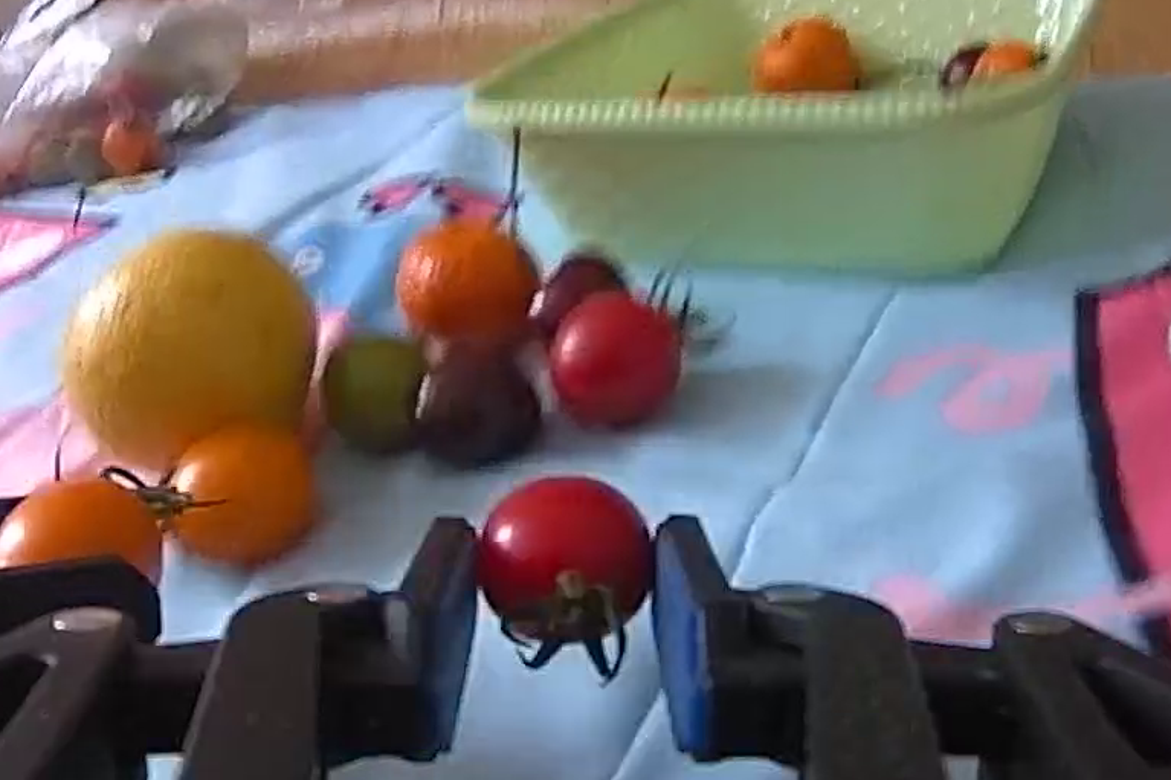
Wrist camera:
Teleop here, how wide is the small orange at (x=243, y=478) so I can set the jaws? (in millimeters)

Around 29 mm

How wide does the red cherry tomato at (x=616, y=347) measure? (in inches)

Around 1.2 in

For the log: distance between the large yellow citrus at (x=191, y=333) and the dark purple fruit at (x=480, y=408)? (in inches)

Around 2.7 in

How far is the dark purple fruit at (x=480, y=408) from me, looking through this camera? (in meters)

Around 0.250 m

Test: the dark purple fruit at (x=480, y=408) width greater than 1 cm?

Yes

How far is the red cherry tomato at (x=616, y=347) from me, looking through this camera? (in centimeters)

Around 25.0 cm

